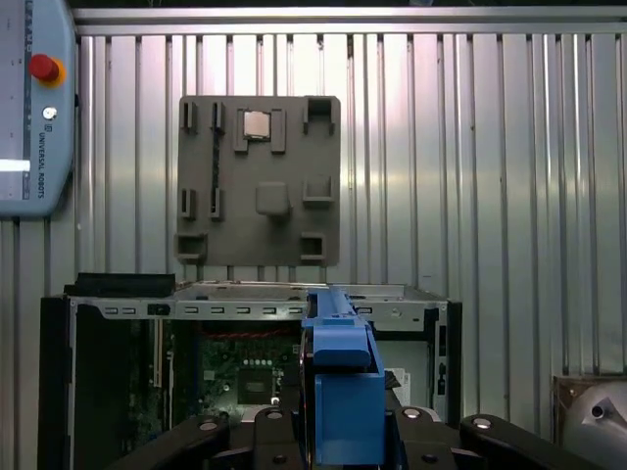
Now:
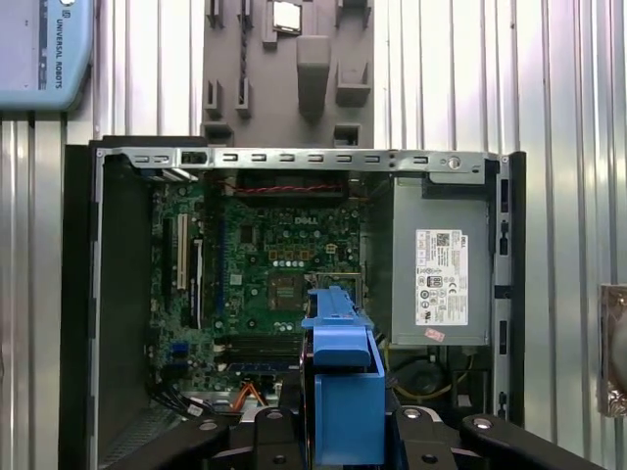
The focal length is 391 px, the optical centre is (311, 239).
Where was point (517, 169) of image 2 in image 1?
[454, 317]
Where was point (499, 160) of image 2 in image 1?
[438, 307]
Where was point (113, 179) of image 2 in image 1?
[87, 317]
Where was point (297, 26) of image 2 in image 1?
[266, 134]
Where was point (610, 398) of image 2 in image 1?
out of view
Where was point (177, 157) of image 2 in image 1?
[143, 309]
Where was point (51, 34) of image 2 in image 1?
[34, 146]
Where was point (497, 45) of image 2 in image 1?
[457, 148]
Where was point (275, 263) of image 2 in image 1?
[245, 362]
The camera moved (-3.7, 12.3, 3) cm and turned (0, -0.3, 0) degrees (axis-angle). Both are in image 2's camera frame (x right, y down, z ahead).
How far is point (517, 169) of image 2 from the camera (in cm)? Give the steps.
Same point in image 1: (454, 317)
Lens distortion: small
With the camera's turn undone = (454, 317) rotated by (0, 0.3, 0) degrees = (456, 317)
Shift in y = 317 - 169 = 148 px
Pixels from centre = 317 - 239 = 78 px
Depth = (focal length * move down - pixels from centre * move ahead) / shift = (391 * 12.3 - 78 * 3) / 148 = (4809.3 - 234) / 148 = 4575.3 / 148 = 30.9 cm
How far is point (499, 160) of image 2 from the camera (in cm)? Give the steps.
Same point in image 1: (438, 307)
Lens distortion: small
With the camera's turn undone = (438, 307) rotated by (0, 0.3, 0) degrees = (440, 307)
Shift in y = 307 - 160 = 147 px
Pixels from centre = 307 - 239 = 68 px
Depth = (focal length * move down - pixels from centre * move ahead) / shift = (391 * 12.3 - 68 * 3) / 147 = (4809.3 - 204) / 147 = 4605.3 / 147 = 31.3 cm
